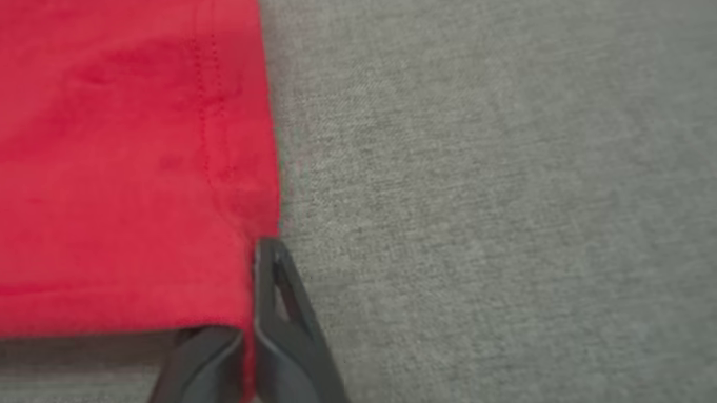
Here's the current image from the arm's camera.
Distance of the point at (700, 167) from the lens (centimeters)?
Roughly 13.1 cm.
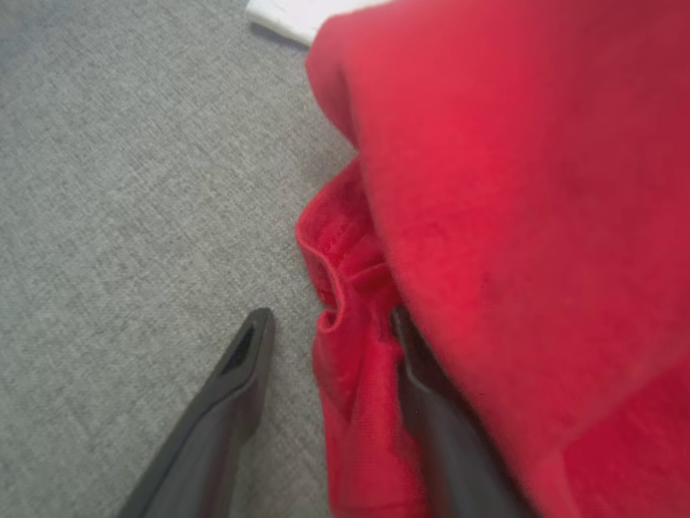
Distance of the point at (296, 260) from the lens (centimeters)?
Roughly 11.0 cm.
